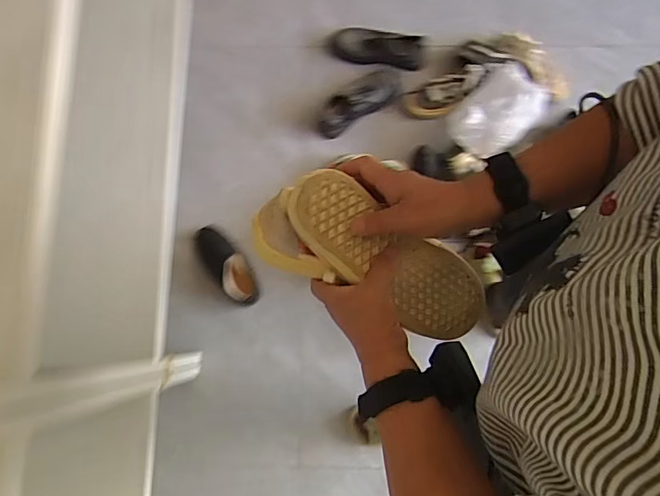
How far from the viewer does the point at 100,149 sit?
126.3 cm

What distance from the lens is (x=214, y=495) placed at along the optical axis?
118.7 centimetres

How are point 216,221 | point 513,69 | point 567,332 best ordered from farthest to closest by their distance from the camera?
point 216,221, point 513,69, point 567,332

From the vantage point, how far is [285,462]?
1211 millimetres

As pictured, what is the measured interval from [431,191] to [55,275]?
45.85 inches

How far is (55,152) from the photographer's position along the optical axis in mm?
1215

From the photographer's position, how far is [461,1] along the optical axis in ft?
4.554

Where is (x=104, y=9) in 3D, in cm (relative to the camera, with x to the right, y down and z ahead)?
(-59.3, -62.5, 124.5)

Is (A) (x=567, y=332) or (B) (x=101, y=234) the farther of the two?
(B) (x=101, y=234)

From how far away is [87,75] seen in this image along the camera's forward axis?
1.220 m

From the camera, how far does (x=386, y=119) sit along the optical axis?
1322mm

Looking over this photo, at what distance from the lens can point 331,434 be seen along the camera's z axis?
3.955 feet

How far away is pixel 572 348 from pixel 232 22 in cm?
137.3

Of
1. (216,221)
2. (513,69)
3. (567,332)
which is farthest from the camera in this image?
(216,221)

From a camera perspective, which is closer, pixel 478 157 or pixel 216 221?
pixel 478 157

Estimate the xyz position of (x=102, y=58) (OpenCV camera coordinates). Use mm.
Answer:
(-594, -496, 1241)

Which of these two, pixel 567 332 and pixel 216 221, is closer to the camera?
pixel 567 332

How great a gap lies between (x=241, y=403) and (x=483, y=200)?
0.990 metres

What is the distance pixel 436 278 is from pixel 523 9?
1201 millimetres

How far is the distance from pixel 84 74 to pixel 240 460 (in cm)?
106.5

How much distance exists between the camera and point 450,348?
0.441 metres

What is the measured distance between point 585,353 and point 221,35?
136.9 centimetres

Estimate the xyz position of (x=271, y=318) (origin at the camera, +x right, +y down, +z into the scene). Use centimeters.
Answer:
(-15.2, 18.4, 124.2)
